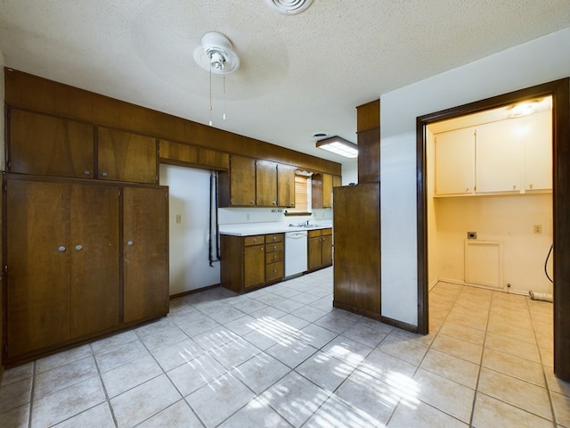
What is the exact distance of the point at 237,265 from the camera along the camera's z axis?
3.52 m

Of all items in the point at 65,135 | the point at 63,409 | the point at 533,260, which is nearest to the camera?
the point at 63,409

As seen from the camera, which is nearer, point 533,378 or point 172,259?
point 533,378

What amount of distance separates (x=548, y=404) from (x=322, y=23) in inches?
112

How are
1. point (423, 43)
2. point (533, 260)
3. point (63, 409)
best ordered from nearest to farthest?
point (63, 409) → point (423, 43) → point (533, 260)

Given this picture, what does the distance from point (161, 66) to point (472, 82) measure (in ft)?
8.86

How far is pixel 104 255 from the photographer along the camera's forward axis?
2322 mm

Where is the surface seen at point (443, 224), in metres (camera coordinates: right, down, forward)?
(2.68, 0.17, 3.88)

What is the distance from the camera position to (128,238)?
248cm

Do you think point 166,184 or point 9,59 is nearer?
point 9,59

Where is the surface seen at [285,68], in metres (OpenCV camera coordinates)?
(0.00, -1.29, 2.04)

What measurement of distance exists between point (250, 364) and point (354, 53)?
2651 mm

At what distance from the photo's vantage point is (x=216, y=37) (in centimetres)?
165

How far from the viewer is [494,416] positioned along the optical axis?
1.37 metres

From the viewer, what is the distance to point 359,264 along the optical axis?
2744 millimetres

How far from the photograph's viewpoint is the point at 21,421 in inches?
54.9

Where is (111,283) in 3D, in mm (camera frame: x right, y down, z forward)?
(-1772, 706, 2359)

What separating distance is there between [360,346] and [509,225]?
300 cm

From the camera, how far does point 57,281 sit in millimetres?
2076

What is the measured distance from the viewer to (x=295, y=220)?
5.26 meters

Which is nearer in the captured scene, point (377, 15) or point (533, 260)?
point (377, 15)

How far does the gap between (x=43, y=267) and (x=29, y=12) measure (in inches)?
74.6

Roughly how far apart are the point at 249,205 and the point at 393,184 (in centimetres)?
232
